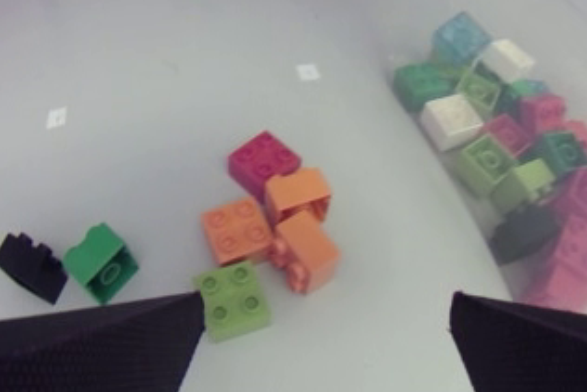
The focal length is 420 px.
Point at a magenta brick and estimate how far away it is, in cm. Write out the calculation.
Position in the image: (264, 158)
Opposite edges: (240, 182), (282, 144)
Apparent span = √((282 − 240)² + (182 − 144)²) = 57 px
Real span ≈ 3.4 cm
Depth = focal length × real span / apparent span = 420 × 3.4 / 57 = 25.1 cm
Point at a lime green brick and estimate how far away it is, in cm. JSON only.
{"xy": [227, 287], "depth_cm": 19.9}
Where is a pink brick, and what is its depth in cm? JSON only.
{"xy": [541, 110], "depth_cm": 17.8}
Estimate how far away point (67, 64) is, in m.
0.296
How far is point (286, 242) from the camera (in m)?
0.204
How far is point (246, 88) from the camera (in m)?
0.304
